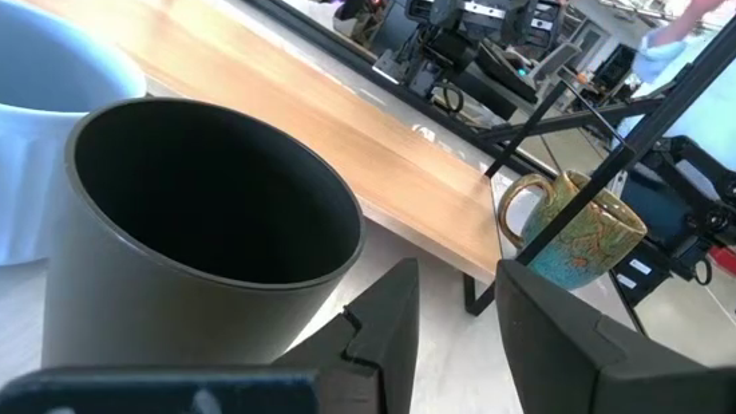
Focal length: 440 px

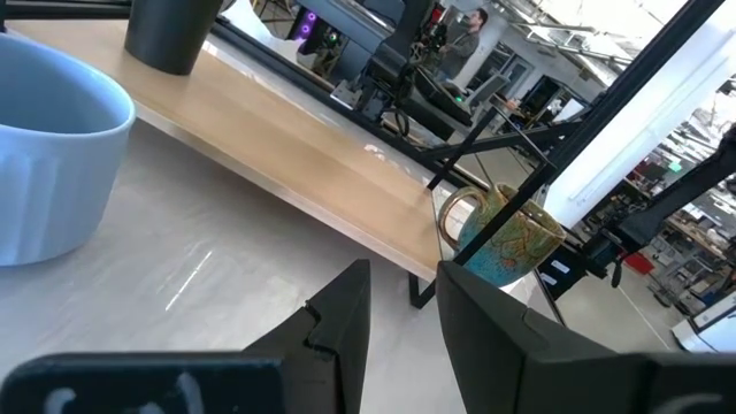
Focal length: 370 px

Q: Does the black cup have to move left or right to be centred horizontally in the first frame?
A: right
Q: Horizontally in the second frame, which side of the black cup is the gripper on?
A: right
